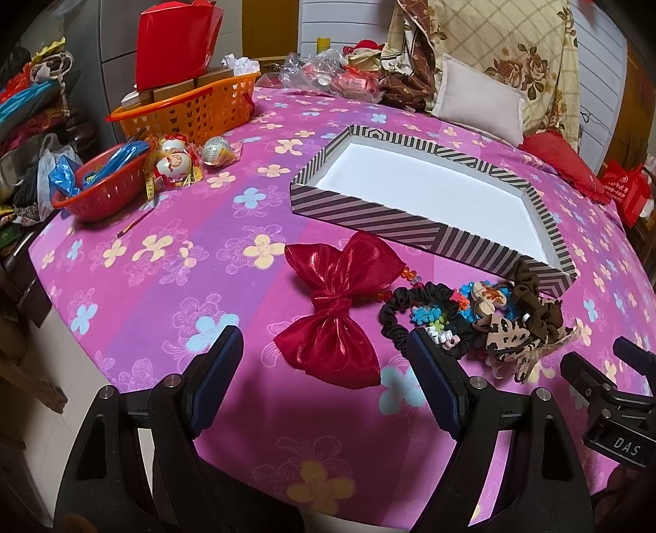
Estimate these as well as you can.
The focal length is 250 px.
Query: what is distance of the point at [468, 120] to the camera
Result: 28.9 in.
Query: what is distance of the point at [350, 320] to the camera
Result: 6.4 in.
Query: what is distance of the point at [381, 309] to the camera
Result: 7.5 in.
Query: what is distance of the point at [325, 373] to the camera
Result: 5.8 in.
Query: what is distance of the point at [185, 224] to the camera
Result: 9.7 in.
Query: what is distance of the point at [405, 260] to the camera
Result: 8.8 in.
